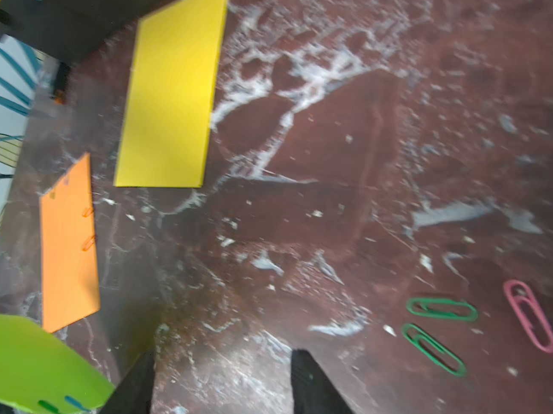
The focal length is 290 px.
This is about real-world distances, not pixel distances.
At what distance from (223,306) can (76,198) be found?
295 mm

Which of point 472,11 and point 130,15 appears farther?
point 130,15

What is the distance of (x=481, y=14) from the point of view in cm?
18.4

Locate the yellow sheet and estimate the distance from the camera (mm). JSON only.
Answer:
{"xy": [174, 82], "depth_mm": 304}

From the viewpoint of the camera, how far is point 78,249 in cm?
34.7

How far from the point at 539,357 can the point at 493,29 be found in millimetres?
154

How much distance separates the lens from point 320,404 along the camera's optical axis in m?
0.075

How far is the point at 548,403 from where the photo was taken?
0.491 feet

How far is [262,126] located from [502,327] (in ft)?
0.598

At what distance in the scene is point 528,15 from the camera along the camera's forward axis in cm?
17.5

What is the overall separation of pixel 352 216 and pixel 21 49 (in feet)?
2.684

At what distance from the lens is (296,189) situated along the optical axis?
0.716ft

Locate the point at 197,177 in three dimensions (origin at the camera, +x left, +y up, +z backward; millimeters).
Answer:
(76, 27, -265)

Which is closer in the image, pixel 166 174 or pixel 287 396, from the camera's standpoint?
pixel 287 396

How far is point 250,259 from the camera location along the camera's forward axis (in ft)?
0.742

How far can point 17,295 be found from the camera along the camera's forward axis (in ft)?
1.394

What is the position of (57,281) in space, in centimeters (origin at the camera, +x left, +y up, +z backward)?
(31.4, -10.1, -36.2)

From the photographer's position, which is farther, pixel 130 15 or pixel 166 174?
pixel 130 15
